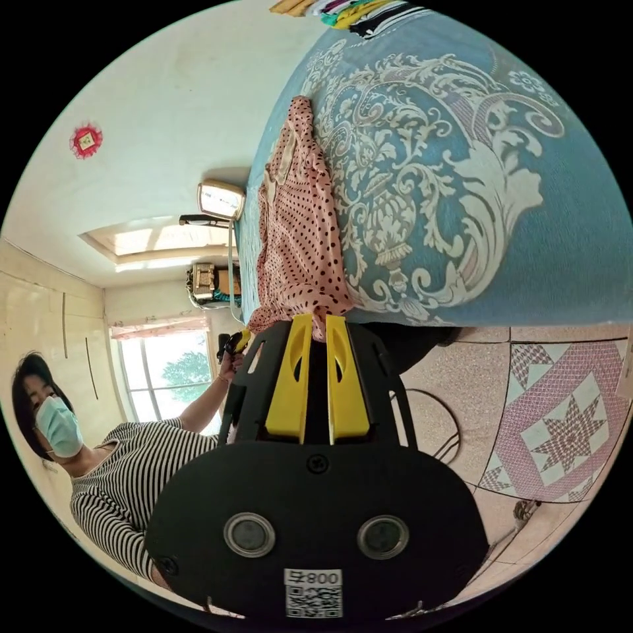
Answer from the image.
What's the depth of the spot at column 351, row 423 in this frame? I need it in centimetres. 6.2 cm
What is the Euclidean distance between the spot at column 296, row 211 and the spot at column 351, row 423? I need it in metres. 0.472 m
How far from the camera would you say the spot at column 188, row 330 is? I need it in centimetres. 320.3 cm
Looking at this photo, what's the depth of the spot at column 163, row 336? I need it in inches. 118.8 in
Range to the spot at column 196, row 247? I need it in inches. 91.3 in
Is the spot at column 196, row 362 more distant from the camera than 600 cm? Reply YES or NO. NO
